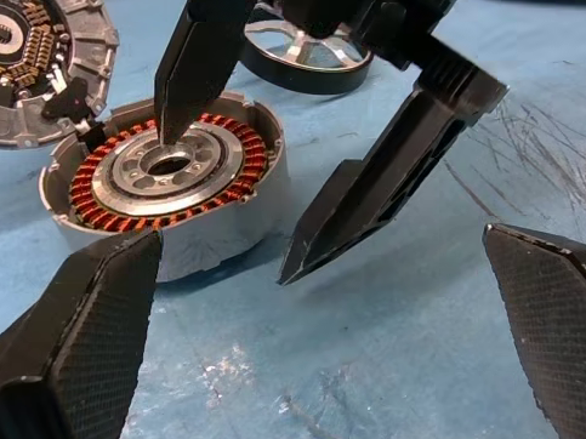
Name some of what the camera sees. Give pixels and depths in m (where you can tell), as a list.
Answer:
- spoked rotor [302, 44]
- motor housing [165, 178]: 0.181 m

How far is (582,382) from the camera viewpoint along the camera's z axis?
7.5 cm

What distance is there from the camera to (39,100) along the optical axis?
0.634 ft

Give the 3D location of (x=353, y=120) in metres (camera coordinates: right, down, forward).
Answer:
(0.032, -0.053, 0.253)

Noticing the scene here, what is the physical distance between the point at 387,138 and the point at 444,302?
2.59 inches

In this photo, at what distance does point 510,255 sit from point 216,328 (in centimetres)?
10.2

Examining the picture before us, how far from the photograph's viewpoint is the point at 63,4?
19.8cm

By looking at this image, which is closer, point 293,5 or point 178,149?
point 293,5

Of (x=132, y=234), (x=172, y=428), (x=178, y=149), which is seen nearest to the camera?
(x=132, y=234)

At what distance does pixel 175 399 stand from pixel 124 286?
77mm

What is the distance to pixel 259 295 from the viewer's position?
0.173 m

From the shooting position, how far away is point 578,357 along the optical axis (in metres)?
0.076

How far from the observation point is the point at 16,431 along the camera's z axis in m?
0.059

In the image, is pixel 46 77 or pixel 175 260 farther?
pixel 46 77

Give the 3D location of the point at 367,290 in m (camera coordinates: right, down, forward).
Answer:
(0.026, 0.025, 0.171)

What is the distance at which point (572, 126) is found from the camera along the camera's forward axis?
0.234 m

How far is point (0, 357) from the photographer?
0.203 ft

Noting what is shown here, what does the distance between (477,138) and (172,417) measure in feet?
0.600
